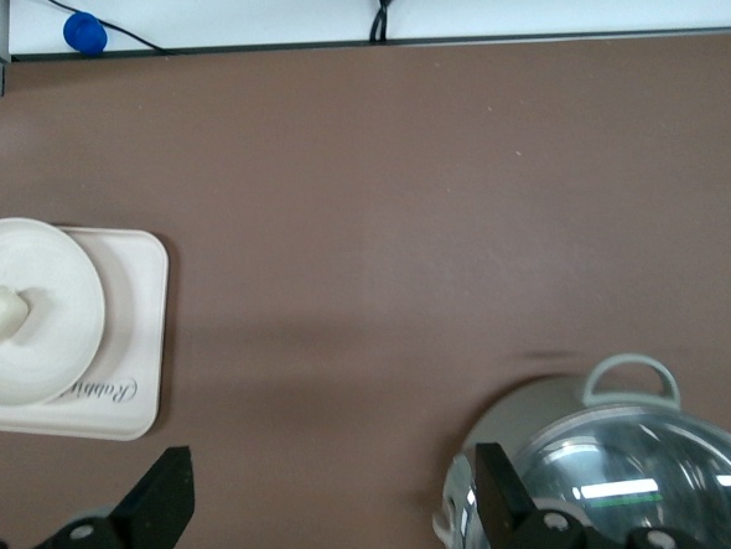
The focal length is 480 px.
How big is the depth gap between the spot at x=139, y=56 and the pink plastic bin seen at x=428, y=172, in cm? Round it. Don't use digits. No pink plastic bin in view
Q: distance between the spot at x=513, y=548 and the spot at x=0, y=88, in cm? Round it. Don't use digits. Sixty-seven centimetres
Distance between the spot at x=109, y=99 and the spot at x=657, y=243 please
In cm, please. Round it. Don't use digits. Sixty centimetres
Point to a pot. x=611, y=475
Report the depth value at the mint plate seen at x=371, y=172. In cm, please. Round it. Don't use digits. No mint plate in this image
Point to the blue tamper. No blue tamper in view
